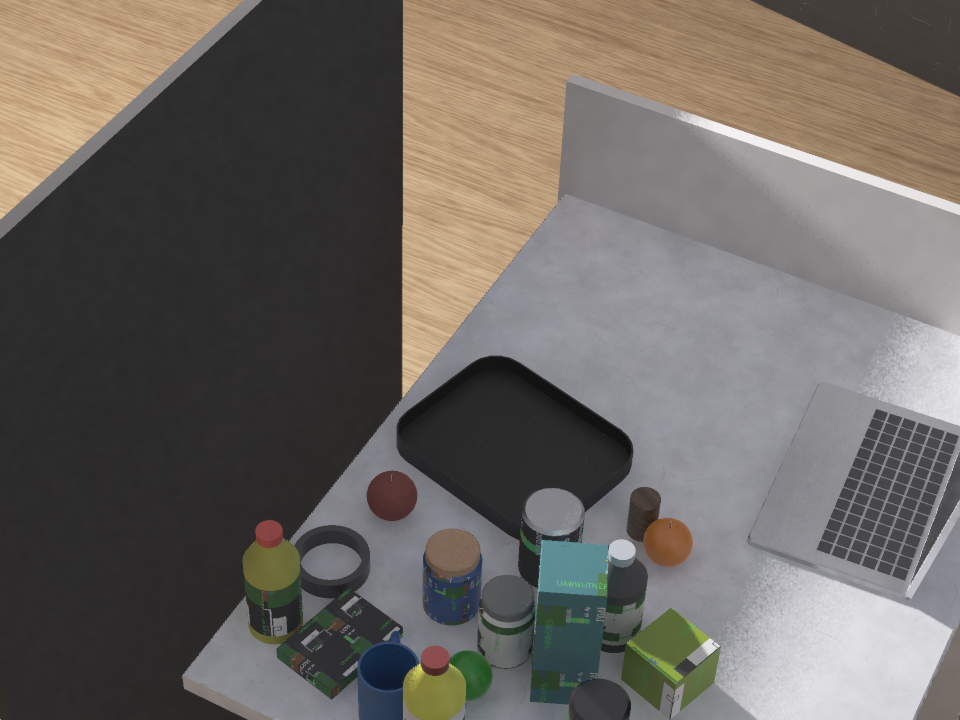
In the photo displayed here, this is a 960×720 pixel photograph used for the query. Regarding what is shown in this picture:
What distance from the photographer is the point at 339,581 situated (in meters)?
2.294

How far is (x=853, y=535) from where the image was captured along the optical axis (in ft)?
7.815

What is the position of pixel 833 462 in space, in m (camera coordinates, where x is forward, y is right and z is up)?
(2.469, 0.451, -0.131)

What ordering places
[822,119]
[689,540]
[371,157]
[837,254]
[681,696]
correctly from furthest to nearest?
[822,119] > [371,157] > [837,254] > [689,540] > [681,696]

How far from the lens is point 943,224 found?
2553 mm

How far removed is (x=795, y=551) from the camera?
2.362m

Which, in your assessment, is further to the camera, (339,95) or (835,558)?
(339,95)

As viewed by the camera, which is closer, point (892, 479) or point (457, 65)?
point (892, 479)

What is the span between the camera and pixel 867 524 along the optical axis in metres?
2.395

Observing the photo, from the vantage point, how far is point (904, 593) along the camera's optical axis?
91.40 inches

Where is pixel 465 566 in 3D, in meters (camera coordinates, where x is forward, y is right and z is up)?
(2.211, -0.017, -0.236)

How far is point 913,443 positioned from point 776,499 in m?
0.212

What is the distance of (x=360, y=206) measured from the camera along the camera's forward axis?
9.575ft

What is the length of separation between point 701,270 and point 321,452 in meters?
0.743

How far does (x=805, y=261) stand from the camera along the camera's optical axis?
8.886ft

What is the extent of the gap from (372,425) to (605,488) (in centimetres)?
93.3

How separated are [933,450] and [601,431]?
426 millimetres
